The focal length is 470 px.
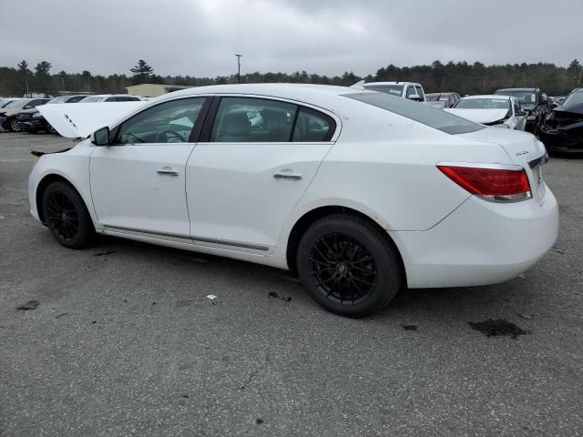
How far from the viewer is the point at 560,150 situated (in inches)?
407

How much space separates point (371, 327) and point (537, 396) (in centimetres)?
103

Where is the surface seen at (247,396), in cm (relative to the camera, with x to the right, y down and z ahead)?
(-23, 91, 240)

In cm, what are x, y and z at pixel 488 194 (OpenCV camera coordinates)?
(112, -14, 266)

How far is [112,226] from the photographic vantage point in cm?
421

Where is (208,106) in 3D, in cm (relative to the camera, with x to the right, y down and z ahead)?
(-65, -87, 369)

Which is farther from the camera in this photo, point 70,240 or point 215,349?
point 70,240

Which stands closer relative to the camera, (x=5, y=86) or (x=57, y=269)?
(x=57, y=269)

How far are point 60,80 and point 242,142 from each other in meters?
85.8

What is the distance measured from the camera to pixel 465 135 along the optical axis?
3021 millimetres

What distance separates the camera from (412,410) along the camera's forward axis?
2271mm

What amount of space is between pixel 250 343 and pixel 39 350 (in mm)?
1274

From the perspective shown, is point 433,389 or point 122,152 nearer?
point 433,389

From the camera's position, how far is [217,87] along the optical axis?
12.4ft

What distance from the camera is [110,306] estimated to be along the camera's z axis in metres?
3.42

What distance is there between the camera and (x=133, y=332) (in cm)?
304

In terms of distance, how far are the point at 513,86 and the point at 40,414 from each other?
60925 millimetres

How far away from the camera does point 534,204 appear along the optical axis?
283 centimetres

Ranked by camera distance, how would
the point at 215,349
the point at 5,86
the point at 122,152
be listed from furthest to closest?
the point at 5,86 → the point at 122,152 → the point at 215,349

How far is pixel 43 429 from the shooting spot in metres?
2.18

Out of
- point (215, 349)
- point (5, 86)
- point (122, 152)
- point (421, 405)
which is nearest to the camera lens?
point (421, 405)

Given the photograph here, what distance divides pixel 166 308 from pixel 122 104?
315 centimetres

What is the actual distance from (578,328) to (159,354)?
8.60ft
